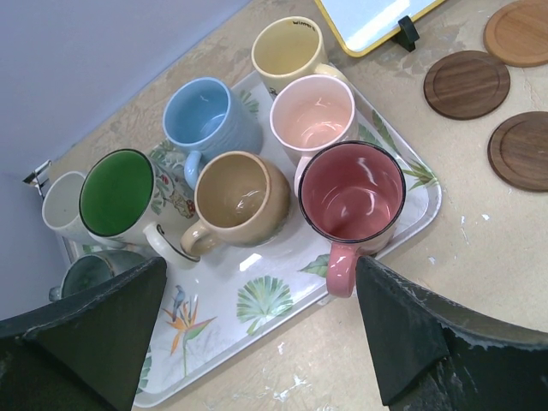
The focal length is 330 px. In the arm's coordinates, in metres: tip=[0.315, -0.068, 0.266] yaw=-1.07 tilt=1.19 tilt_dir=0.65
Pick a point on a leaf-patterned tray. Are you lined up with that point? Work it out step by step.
Leaf-patterned tray: pixel (221, 304)
Going straight down, the gripper lands at: (342, 299)
Offset right in the image ~ -0.146 m
Offset up in the image ~ -0.004 m
Image right, in the arm's axes = (cos(yaw), sin(yaw)) = (cos(-1.07), sin(-1.07)) = (0.480, -0.877)
Image up, in the arm's axes = (-sin(yaw), cos(yaw)) = (0.877, 0.480)
Move = offset right * image right + offset up * image up = -0.146 * (0.480, -0.877) + (-0.004) * (0.877, 0.480) = (-0.074, 0.126) m
New position = tip + move = (0.315, -0.068) + (-0.074, 0.126) = (0.241, 0.058) m
Distance to move = sqrt((-0.074)**2 + 0.126**2) = 0.146 m
Lined up (within 0.02 m)? 0.146 >= 0.02, so no
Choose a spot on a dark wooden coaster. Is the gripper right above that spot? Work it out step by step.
Dark wooden coaster: pixel (467, 85)
Going straight down, the gripper lands at: (342, 299)
Offset right in the image ~ 0.162 m
Offset up in the image ~ 0.235 m
Image right, in the arm's axes = (cos(yaw), sin(yaw)) = (cos(-1.07), sin(-1.07)) = (0.480, -0.877)
Image up, in the arm's axes = (-sin(yaw), cos(yaw)) = (0.877, 0.480)
Move = offset right * image right + offset up * image up = 0.162 * (0.480, -0.877) + 0.235 * (0.877, 0.480) = (0.284, -0.029) m
New position = tip + move = (0.315, -0.068) + (0.284, -0.029) = (0.599, -0.097) m
Distance to move = sqrt(0.284**2 + (-0.029)**2) = 0.285 m
Lined up (within 0.02 m)? 0.285 >= 0.02, so no
